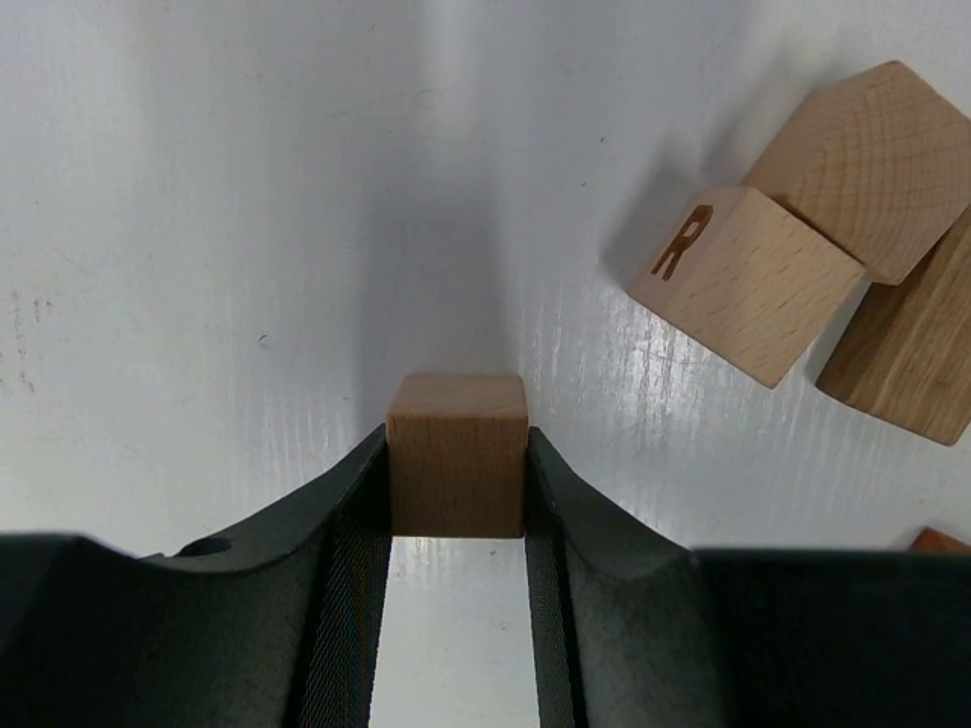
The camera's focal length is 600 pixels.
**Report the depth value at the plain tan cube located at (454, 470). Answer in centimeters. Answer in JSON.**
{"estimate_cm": 13.1}

